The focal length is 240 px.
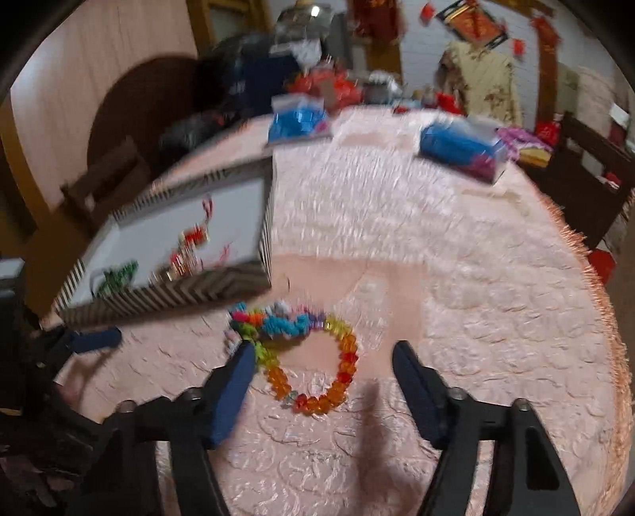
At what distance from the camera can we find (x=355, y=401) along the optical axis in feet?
0.421

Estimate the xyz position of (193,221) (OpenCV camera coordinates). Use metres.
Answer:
(-0.168, -0.082, 0.290)

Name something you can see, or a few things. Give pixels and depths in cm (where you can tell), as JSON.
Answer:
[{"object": "striped box", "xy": [171, 294], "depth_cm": 17.9}, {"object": "colourful bead bracelet", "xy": [314, 353]}, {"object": "counter", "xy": [457, 278], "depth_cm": 17.3}]

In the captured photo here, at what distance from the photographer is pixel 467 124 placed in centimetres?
25.9

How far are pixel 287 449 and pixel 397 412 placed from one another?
2.58 inches

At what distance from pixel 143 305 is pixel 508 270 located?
33.1 centimetres

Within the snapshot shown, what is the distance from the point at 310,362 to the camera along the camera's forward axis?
0.149 metres

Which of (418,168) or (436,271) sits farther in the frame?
(418,168)

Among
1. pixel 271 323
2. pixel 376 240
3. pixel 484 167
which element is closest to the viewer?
pixel 271 323

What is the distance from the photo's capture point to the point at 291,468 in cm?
10.6

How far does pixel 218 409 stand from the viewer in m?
0.070

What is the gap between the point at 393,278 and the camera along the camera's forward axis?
0.182 meters

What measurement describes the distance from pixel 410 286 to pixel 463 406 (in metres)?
0.122

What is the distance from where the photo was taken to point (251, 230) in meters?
0.249

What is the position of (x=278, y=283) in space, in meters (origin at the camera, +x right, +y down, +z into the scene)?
(-0.033, 0.001, 0.196)

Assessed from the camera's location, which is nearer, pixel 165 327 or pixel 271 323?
pixel 271 323

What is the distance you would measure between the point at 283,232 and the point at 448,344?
180mm

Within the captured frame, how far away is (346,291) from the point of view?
181mm
